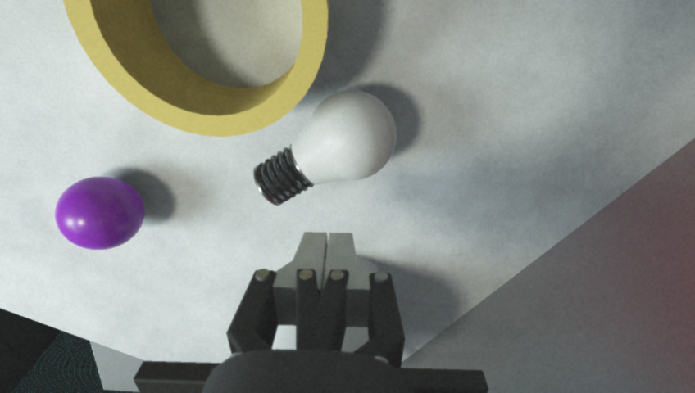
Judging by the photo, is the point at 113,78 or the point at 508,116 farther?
the point at 508,116

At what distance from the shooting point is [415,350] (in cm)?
30.8

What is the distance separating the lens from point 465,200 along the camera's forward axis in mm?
230

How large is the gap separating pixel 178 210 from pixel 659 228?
33.1 centimetres

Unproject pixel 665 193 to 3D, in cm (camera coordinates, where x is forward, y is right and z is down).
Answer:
(23.4, 21.1, -0.2)

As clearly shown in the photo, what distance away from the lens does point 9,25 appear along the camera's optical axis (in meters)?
0.171

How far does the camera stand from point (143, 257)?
0.246m

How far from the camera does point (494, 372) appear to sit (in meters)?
0.329

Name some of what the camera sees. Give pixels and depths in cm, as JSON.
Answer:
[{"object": "ball", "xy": [99, 213], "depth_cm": 18.4}, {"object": "bulb", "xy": [331, 147], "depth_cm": 16.2}]

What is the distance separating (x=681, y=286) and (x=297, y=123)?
0.325m

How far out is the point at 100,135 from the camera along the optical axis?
0.657ft

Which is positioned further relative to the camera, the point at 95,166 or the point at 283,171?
the point at 95,166

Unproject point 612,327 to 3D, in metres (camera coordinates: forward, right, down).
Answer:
(0.302, 0.228, 0.113)

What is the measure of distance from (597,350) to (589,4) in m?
0.295

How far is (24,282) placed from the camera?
0.254 m

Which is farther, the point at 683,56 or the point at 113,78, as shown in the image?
the point at 683,56

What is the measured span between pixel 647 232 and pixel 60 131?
1.264 ft

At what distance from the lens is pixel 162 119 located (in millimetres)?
148
